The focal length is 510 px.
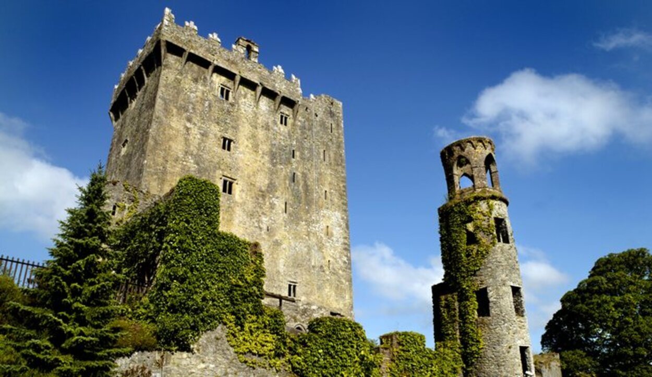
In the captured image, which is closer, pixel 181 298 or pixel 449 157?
pixel 181 298

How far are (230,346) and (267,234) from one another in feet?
46.8

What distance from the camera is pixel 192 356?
17.6m

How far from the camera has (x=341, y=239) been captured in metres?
37.1

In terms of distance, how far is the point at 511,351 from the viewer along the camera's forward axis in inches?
1025

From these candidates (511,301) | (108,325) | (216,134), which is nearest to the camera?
(108,325)

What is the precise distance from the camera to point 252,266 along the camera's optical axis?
21.0 metres

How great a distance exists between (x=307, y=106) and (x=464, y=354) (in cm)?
2170

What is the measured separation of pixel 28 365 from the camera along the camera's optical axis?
1368 centimetres

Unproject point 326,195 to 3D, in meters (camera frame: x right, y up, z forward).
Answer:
(0.06, -0.54, 37.94)

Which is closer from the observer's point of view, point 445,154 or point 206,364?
point 206,364

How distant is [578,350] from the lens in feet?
138

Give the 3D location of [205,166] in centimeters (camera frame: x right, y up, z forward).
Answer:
(-734, 134, 3142)

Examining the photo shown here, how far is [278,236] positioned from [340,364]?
43.7ft

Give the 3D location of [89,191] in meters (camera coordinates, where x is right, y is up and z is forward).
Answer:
(-7.63, -0.08, 16.61)

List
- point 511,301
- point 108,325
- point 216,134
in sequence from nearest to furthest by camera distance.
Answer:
point 108,325, point 511,301, point 216,134

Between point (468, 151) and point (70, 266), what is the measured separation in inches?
988

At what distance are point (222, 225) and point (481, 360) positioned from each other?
16033mm

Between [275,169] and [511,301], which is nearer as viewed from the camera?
[511,301]

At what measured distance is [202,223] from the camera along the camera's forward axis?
2027 centimetres

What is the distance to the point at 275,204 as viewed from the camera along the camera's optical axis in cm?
3422

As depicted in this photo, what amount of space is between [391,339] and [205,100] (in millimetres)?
18985

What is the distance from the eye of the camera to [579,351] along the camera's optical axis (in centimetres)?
4184
